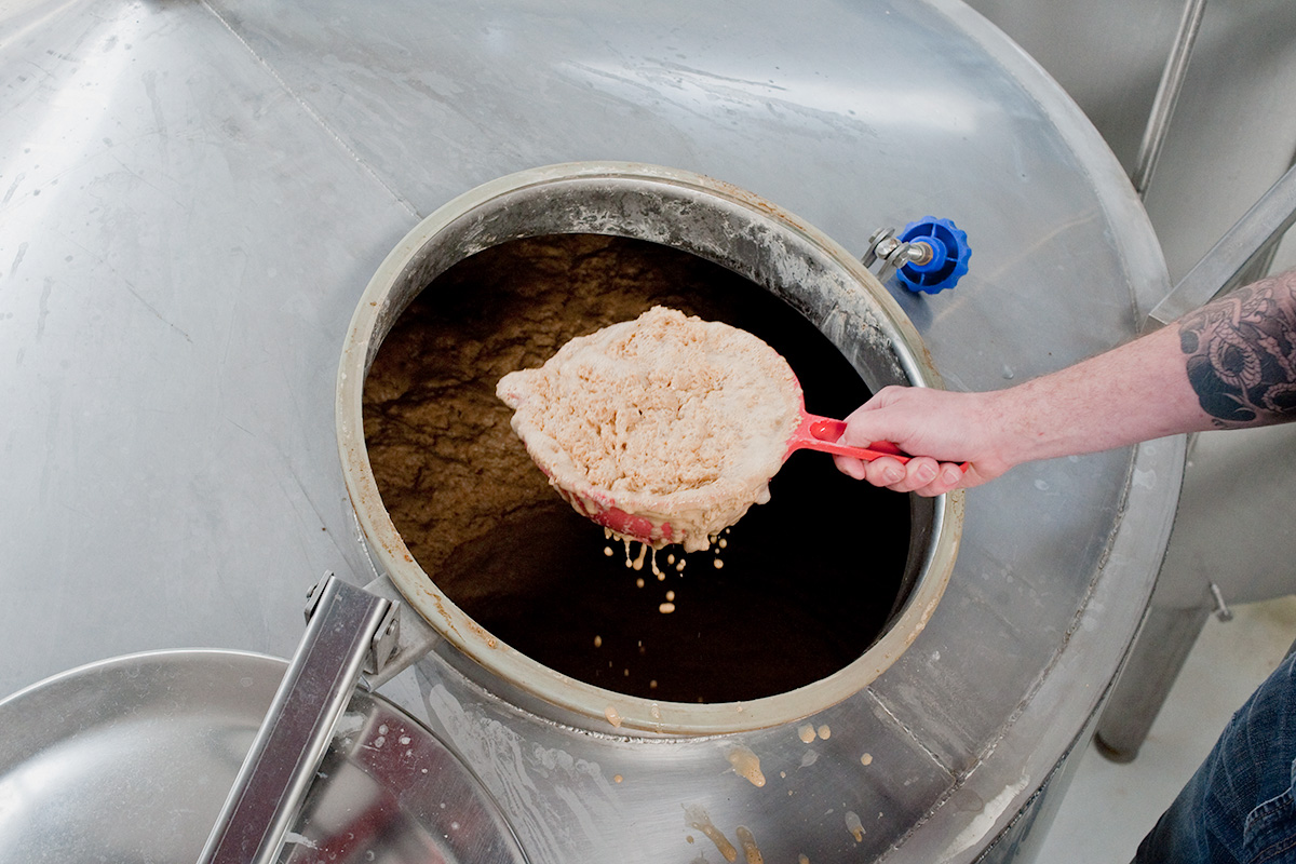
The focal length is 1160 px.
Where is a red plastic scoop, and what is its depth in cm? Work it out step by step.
Location: (660, 521)
Opposite edges: (594, 521), (967, 462)
Size in pixels = √((967 − 594)² + (521 − 462)²) = 378 px
Real size ≈ 23.7 cm
Distance = focal length × real size ÷ size in pixels = 1160 × 23.7 ÷ 378 = 72.7 cm
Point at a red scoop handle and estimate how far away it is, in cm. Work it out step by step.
Location: (832, 433)
Opposite edges: (792, 433), (966, 469)
Size in pixels = √((966 − 792)² + (469 − 433)²) = 178 px
Real size ≈ 11.2 cm
Distance = focal length × real size ÷ size in pixels = 1160 × 11.2 ÷ 178 = 73.0 cm
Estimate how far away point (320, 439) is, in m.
0.71
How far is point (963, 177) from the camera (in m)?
0.89
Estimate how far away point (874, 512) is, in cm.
82.9
